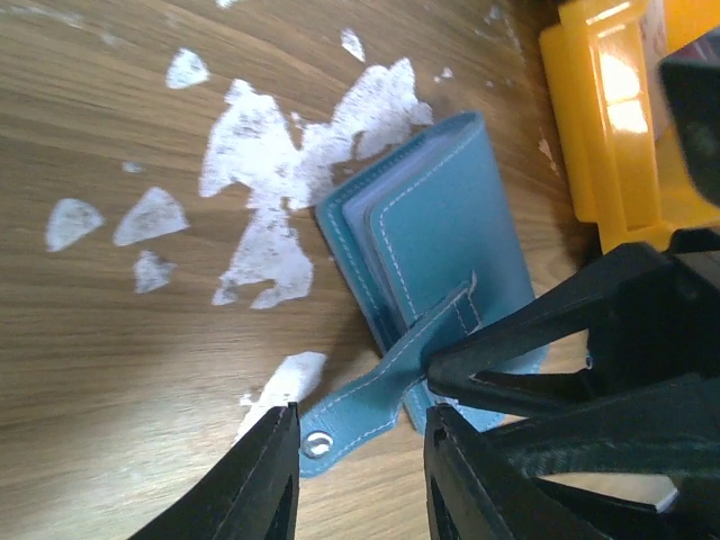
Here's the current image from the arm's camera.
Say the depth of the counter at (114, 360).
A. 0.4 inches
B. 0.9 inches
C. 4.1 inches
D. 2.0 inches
C. 4.1 inches
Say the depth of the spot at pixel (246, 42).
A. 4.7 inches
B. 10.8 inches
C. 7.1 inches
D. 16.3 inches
A. 4.7 inches
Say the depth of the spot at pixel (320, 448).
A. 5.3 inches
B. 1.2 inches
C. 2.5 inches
A. 5.3 inches
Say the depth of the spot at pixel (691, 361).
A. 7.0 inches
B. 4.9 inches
B. 4.9 inches
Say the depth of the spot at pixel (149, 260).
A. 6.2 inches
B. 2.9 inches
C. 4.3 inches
C. 4.3 inches
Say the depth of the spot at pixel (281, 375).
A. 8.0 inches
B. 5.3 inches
B. 5.3 inches
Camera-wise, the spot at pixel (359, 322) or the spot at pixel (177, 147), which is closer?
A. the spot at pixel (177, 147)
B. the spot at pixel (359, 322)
A. the spot at pixel (177, 147)
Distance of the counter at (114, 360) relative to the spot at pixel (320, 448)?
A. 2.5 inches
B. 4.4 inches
A. 2.5 inches
